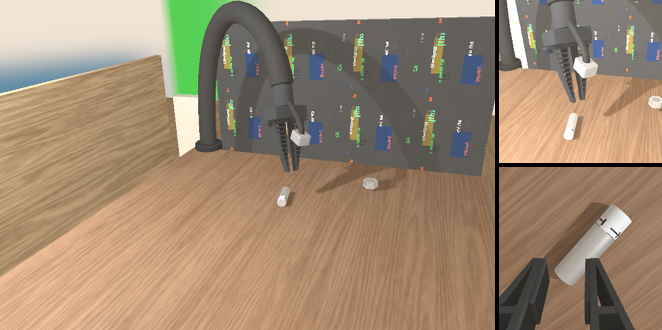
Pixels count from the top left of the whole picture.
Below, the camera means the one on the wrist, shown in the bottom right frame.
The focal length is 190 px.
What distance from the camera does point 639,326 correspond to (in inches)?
7.42

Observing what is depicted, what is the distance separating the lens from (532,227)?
15.5 cm

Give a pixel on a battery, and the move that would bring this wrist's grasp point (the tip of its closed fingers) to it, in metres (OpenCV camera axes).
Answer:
(593, 244), offset (0.016, -0.013, 0.053)

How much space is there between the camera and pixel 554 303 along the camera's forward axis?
0.175 m

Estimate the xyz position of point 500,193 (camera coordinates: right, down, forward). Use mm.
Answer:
(-62, -42, 147)

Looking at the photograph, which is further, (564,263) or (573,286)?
(573,286)

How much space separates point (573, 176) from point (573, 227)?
1.57 inches

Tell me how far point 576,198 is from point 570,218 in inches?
0.64

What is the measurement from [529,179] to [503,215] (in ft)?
0.114

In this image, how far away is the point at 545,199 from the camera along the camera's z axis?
0.150m

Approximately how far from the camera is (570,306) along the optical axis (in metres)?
0.177

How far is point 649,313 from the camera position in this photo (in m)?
0.185

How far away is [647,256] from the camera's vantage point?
6.63 inches

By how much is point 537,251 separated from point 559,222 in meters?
0.031

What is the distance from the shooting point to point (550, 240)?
0.522ft

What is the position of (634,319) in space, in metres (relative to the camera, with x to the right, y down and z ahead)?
(0.054, 0.071, 0.186)
